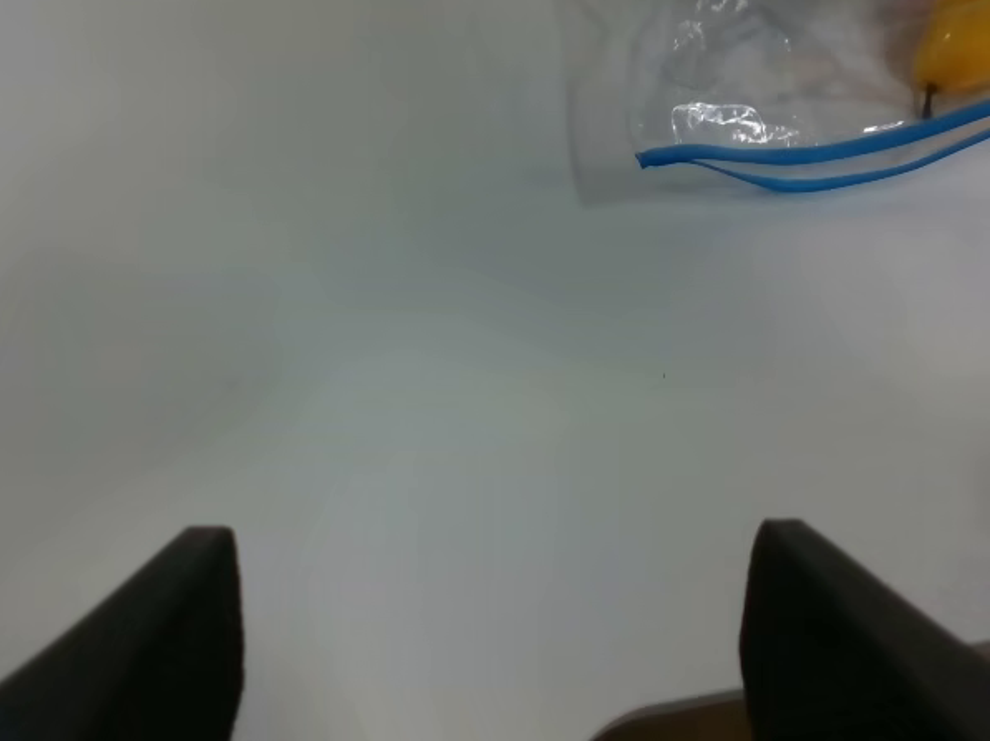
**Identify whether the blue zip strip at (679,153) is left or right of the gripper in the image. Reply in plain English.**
It's right for the blue zip strip at (679,153).

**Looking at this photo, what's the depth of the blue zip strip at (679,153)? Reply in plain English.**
Roughly 0.482 metres from the viewpoint.

